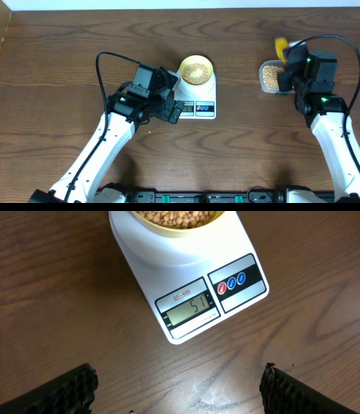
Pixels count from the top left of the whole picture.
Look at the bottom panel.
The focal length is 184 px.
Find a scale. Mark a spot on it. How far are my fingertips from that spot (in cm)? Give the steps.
Where the fingertips would meet: pixel (180, 377), depth ≈ 9.5 cm
Scale: pixel (185, 278), depth ≈ 22.1 cm
Ahead = object depth − fingertip depth = 22.1 − 9.5 = 12.6 cm
Right of the fingertips ≈ 0.6 cm
Down from the fingertips ≈ -7.4 cm
Straight-line distance = √(ahead² + right² + down²) = √(12.6² + 0.6² + (-7.4)²) = 14.6 cm
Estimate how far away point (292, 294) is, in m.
0.265
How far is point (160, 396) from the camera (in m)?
0.235
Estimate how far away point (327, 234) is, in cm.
27.6
